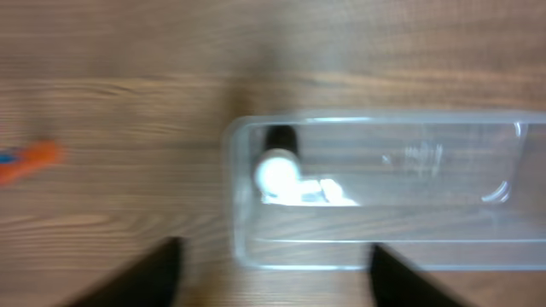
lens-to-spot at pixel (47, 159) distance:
293 millimeters
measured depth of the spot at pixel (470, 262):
347 millimeters
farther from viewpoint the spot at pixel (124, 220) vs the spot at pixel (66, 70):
The spot at pixel (124, 220)
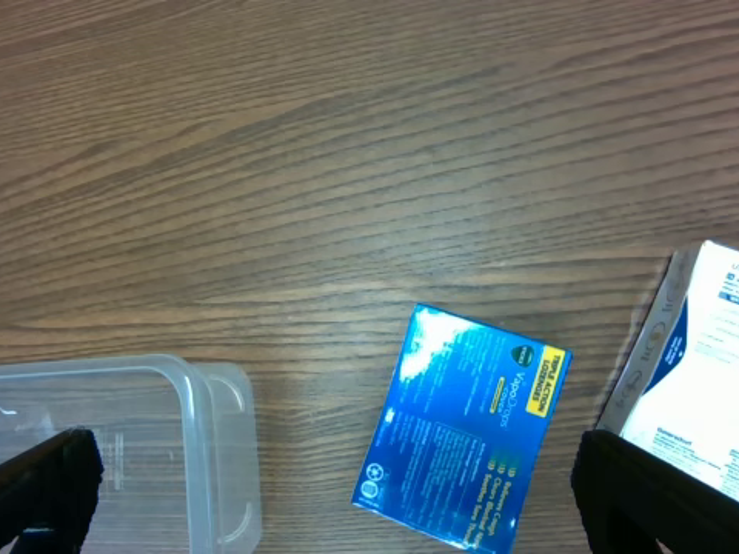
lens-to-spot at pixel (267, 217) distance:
316 millimeters
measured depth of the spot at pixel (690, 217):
286 millimeters
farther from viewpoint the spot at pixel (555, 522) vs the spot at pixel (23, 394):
The spot at pixel (23, 394)
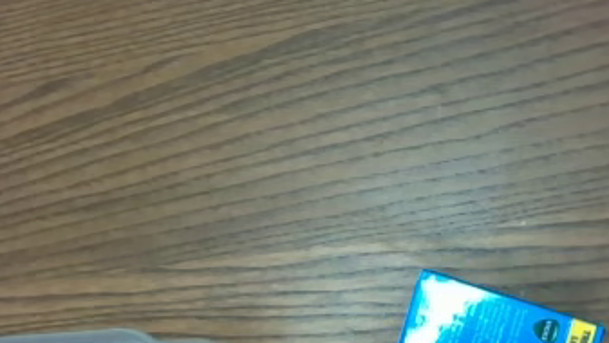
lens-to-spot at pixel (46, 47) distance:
371 millimeters
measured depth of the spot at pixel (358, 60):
323 millimeters
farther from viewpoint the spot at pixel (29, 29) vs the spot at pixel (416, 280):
The spot at pixel (29, 29)
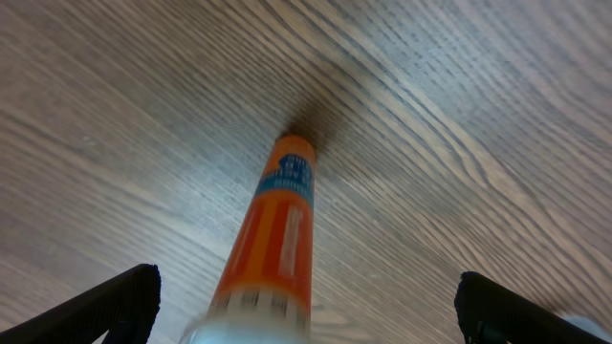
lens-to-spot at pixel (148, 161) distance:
196 millimeters
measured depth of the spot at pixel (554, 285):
223 millimeters
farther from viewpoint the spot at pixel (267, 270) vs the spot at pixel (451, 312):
The spot at pixel (451, 312)
